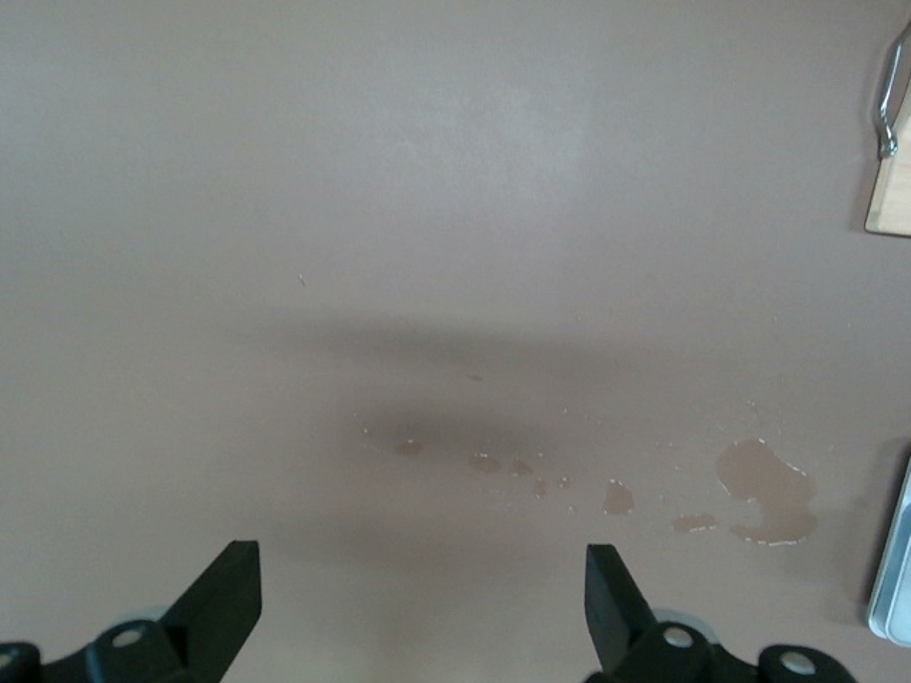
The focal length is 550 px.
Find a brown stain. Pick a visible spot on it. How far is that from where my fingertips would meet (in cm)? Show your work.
Where the fingertips would meet: at (425, 556), depth ≈ 16.4 cm
Brown stain: at (750, 470), depth ≈ 52.4 cm
Forward = object depth − fingertip depth = 52.4 − 16.4 = 36.0 cm
Right of the fingertips ≈ 28.9 cm
Down from the fingertips ≈ 5.5 cm
Straight-line distance = √(forward² + right² + down²) = √(36.0² + 28.9² + 5.5²) = 46.5 cm
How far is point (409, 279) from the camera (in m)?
0.49
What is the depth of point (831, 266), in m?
0.48
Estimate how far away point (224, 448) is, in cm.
53.6
